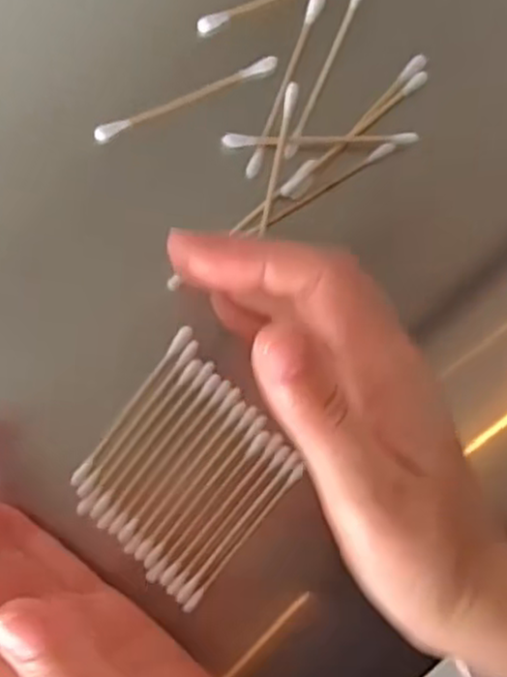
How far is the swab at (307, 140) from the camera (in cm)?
27.7
